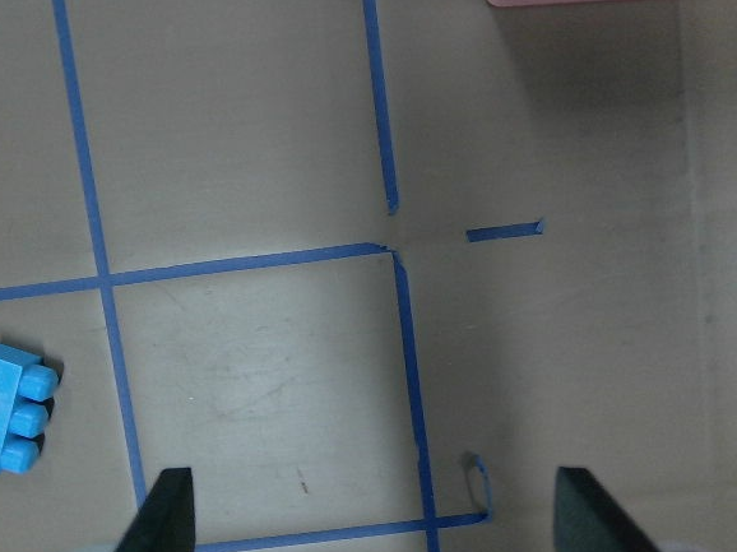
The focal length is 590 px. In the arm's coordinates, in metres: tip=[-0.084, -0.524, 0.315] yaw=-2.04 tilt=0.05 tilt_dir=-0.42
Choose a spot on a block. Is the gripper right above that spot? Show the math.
Block: at (1, 416)
Going straight down, the gripper lands at: (352, 311)
Gap right in the picture ≈ -0.280 m
Gap up in the picture ≈ -0.074 m
Picture right, in the arm's axes = (cos(yaw), sin(yaw)) = (cos(-2.04), sin(-2.04)) = (-0.452, -0.892)
Picture up, in the arm's axes = (-sin(yaw), cos(yaw)) = (0.892, -0.452)
Move = gap right × picture right + gap up × picture up = -0.280 × (-0.452, -0.892) + (-0.074) × (0.892, -0.452) = (0.061, 0.283) m
Goal = tip + move = (-0.084, -0.524) + (0.061, 0.283) = (-0.023, -0.241) m
Length of the move = √(0.061² + 0.283²) = 0.289 m
Lined up (within 0.02 m)? 0.289 ≥ 0.02, so no
